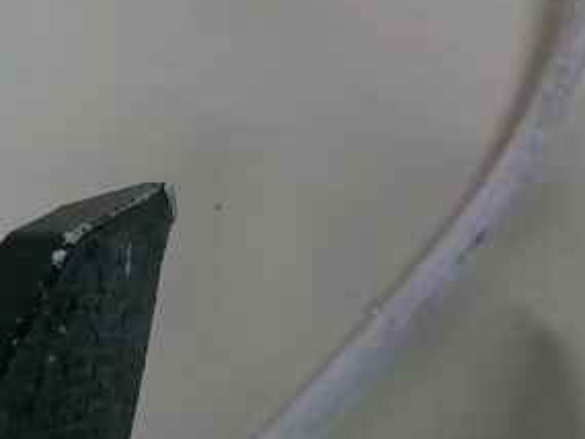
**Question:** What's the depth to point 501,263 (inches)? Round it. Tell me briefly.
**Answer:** Point 501,263 sits about 5 inches away.

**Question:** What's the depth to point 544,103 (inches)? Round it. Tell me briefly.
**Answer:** Point 544,103 sits about 5 inches away.

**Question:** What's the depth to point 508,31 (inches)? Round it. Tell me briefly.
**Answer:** Point 508,31 sits about 6 inches away.

